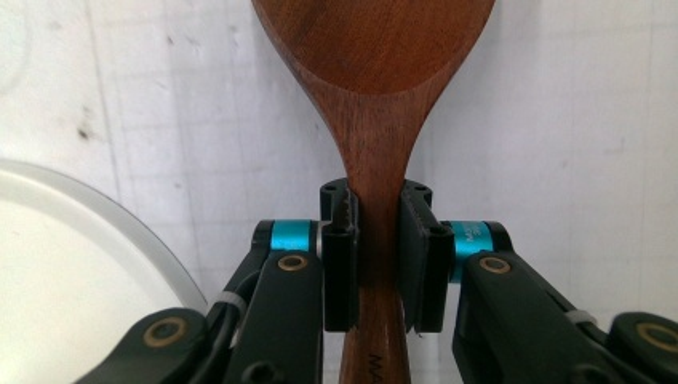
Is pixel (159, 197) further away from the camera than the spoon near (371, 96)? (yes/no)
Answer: Yes.
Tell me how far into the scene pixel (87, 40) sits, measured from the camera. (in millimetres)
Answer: Relative to the camera, pixel (87, 40) sits at a depth of 133mm.
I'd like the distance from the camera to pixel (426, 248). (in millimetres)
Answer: From the lens, pixel (426, 248) is about 69mm away.
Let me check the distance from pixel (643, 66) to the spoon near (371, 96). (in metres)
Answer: Going straight from pixel (643, 66) to the spoon near (371, 96) covers 0.103m.
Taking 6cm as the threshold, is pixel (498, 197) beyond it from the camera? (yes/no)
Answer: Yes.
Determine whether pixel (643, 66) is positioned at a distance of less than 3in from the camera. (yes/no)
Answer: No.
